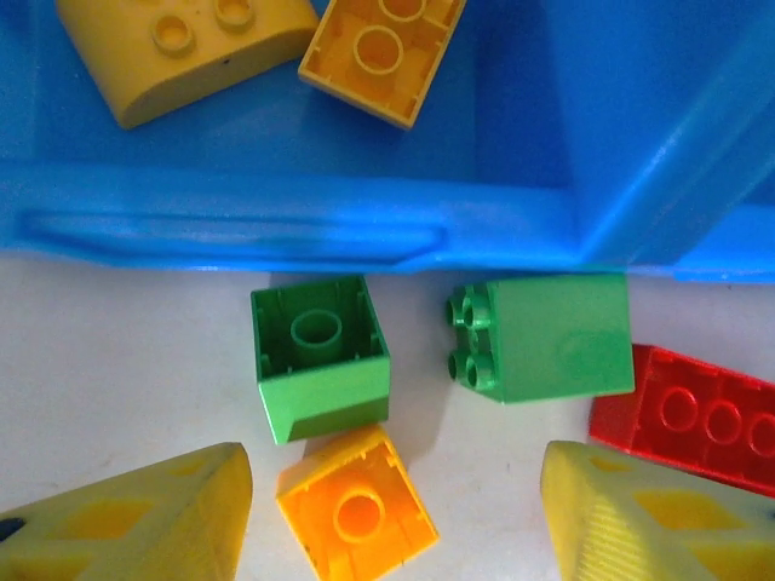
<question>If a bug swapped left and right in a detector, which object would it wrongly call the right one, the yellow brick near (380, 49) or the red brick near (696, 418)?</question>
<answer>the yellow brick</answer>
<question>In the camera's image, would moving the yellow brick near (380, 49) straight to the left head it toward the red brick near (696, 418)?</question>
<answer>no</answer>
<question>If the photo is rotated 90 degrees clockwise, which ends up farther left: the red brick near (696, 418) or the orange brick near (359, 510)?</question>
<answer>the orange brick</answer>
